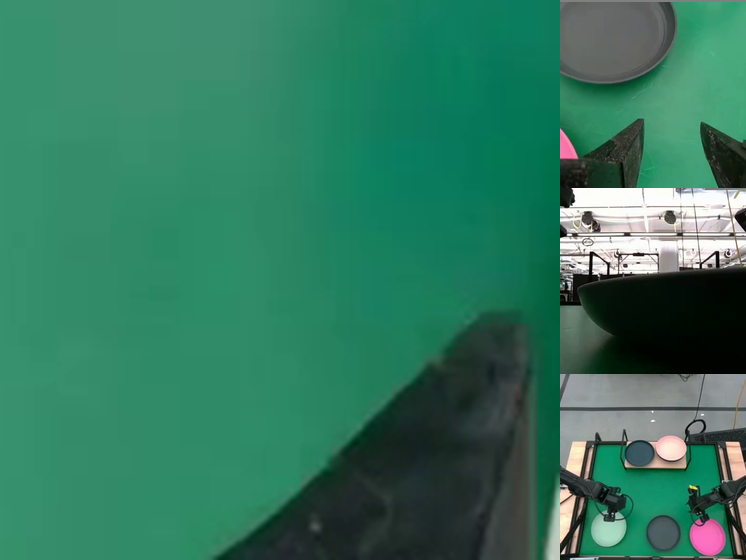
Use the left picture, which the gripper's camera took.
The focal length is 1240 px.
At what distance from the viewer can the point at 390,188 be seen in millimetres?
203

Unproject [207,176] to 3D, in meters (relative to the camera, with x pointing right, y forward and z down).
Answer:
(-0.011, 0.205, -0.017)

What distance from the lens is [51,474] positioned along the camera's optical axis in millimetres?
217

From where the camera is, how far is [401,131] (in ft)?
0.659

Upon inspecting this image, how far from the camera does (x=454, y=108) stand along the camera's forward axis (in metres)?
0.199

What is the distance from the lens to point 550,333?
20.5 cm

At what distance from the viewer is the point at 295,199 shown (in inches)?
8.05

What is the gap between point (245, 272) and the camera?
208mm

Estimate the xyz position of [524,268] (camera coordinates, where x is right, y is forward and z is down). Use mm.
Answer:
(41, 203, -2)

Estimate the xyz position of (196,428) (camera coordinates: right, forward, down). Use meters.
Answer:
(-0.013, 0.214, 0.024)

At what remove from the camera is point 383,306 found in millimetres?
207

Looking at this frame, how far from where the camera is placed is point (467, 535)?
0.222 ft
